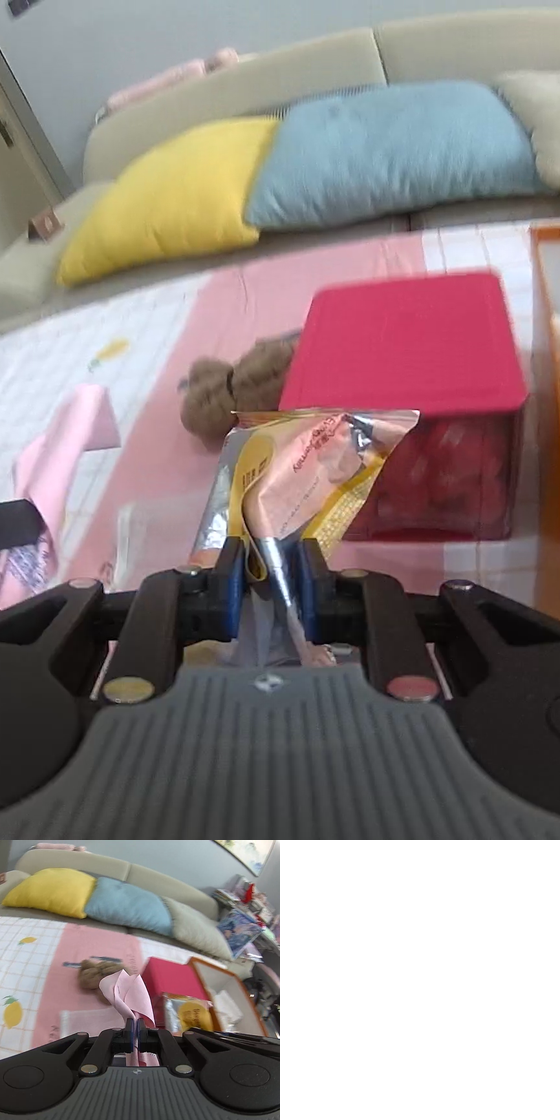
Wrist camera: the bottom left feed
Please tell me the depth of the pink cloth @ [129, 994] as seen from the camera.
6.7 inches
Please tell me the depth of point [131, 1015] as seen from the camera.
6.0 inches
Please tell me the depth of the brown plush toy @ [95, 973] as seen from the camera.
14.1 inches
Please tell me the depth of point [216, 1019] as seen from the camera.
11.8 inches
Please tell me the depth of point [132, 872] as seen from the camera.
43.6 inches
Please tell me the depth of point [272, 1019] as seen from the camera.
60.7 inches
